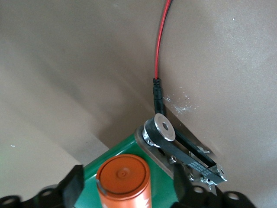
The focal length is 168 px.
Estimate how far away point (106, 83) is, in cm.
20.9
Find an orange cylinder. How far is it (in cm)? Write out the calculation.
Position in the image: (124, 179)
Edges: (97, 180), (150, 180)
Apparent size = 150 - 97 = 53 px
True size ≈ 5.0 cm
Distance = focal length · true size / apparent size = 168 · 5.0 / 53 = 15.8 cm
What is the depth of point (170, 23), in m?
0.16
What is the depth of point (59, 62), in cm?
20.9
